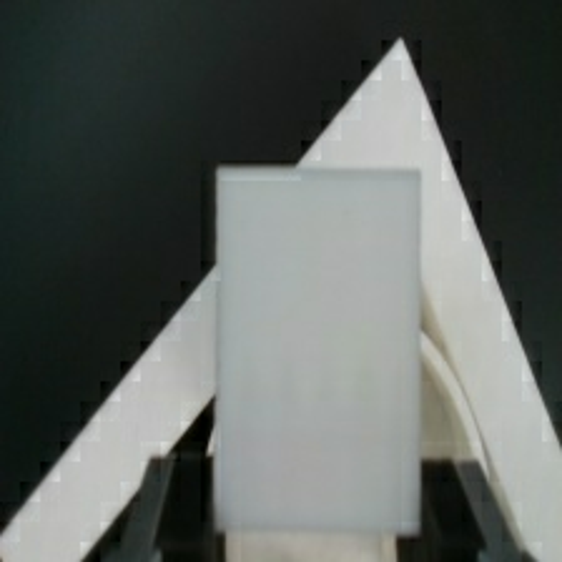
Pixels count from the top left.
Depth order question: does the point at (327, 400) come after the point at (139, 161) going away from the camera?
Nope

From the camera, how far is the point at (36, 247) (cm)? Reply in plain English.
The depth of the point at (36, 247) is 16.3 centimeters.

Is it the point at (385, 523) or the point at (447, 38) that's closer to the camera? Reply in plain English.
The point at (385, 523) and the point at (447, 38) differ in depth, and the closer of them is the point at (385, 523).

Estimate the camera's range to the point at (327, 212). [cm] Reply in plain English.
The depth of the point at (327, 212) is 10.1 centimeters.

Work out how far the point at (139, 161) is from the point at (36, 247). [cm] Reply in plain English.
The Euclidean distance from the point at (139, 161) to the point at (36, 247) measures 4.7 centimeters.

